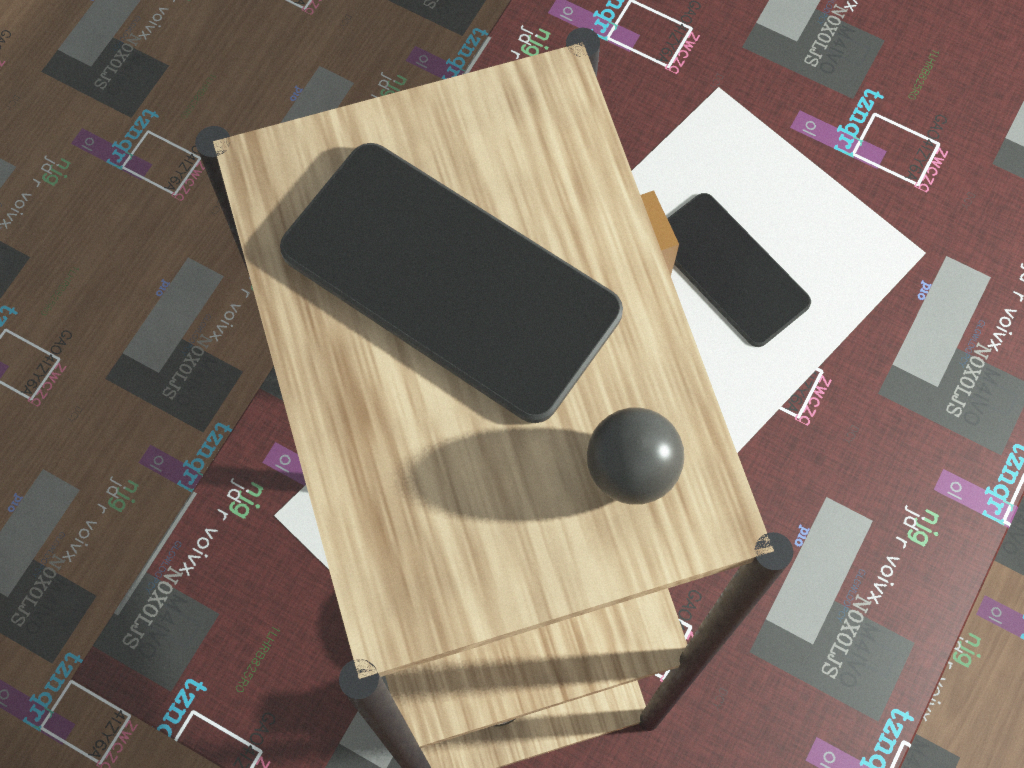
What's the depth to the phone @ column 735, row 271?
4.5 ft

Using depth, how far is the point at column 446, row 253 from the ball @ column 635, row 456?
0.5 ft

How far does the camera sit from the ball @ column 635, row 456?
2.1 ft

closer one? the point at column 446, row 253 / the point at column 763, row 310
The point at column 446, row 253

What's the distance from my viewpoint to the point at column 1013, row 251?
4.6 ft

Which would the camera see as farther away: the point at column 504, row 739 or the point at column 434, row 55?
The point at column 434, row 55

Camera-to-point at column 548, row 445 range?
2.2 ft

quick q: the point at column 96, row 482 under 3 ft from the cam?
No

